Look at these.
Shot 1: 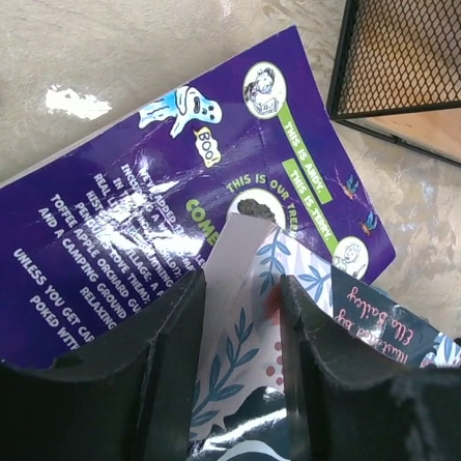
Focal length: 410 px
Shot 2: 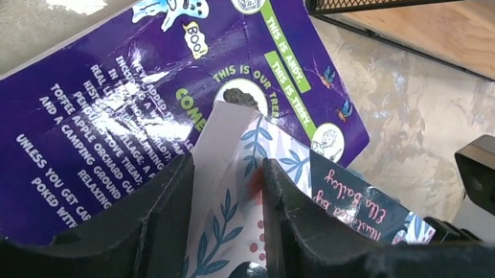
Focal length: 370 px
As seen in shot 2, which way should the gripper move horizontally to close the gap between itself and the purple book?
Left.
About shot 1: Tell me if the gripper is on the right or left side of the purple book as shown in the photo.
Right.
